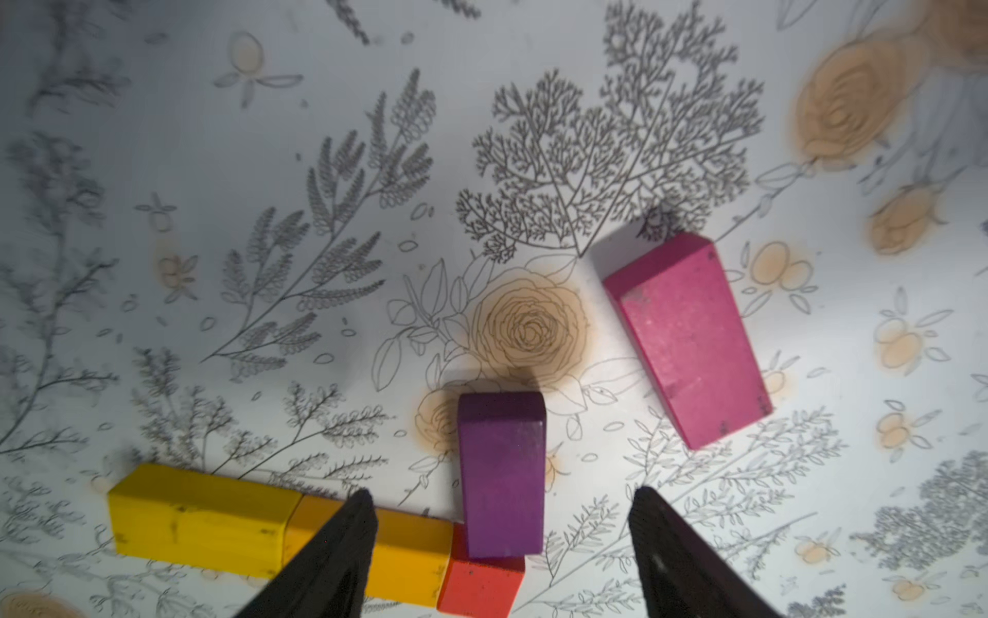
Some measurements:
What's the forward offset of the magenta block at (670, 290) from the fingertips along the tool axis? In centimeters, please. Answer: Approx. 2.4 cm
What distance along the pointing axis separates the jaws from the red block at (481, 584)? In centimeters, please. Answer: Approx. 1.2 cm
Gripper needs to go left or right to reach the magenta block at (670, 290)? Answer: Right
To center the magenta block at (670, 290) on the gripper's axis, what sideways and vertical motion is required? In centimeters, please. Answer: 4.6 cm to the right and 4.9 cm up
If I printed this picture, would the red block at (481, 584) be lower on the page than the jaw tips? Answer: Yes
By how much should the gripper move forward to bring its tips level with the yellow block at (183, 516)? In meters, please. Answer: Approx. 0.016 m
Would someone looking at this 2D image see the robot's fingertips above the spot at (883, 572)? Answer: Yes
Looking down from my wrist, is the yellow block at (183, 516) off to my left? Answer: Yes
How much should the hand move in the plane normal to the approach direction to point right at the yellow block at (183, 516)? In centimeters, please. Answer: 11.1 cm to the left and 2.8 cm down
